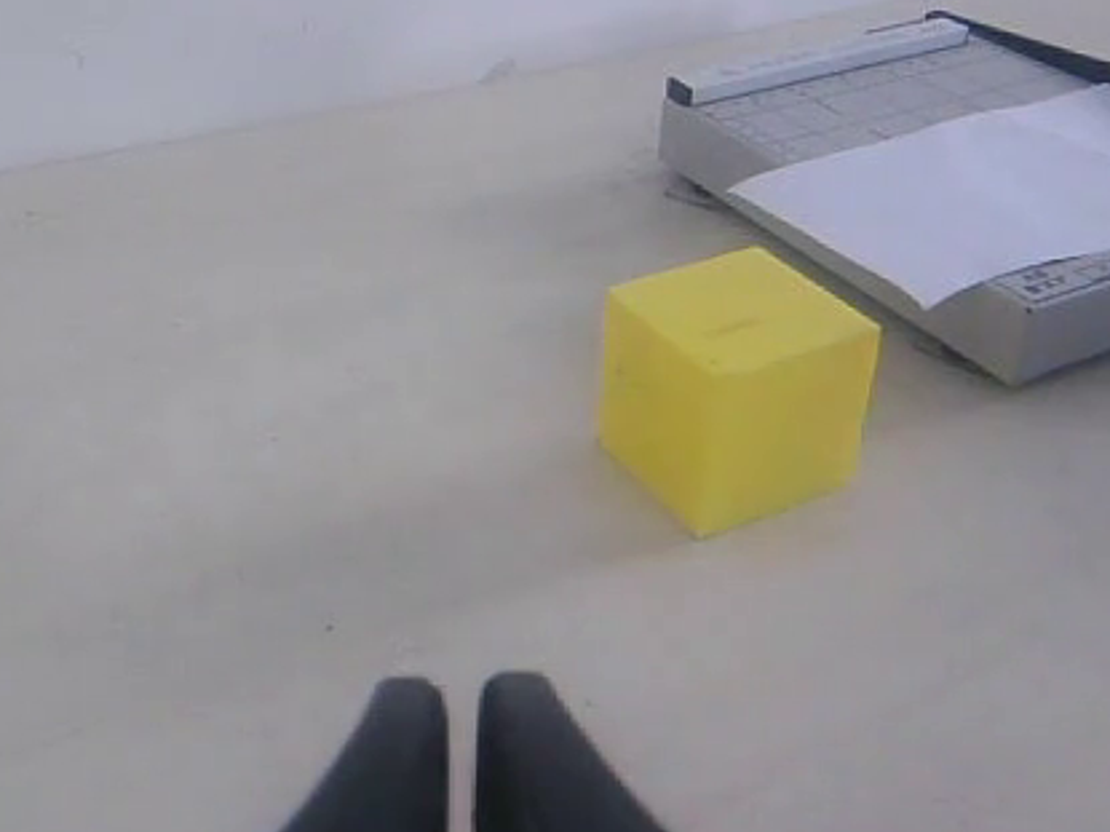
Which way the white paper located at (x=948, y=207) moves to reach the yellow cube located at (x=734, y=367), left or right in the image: left.
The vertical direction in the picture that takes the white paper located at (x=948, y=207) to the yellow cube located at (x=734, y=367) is down.
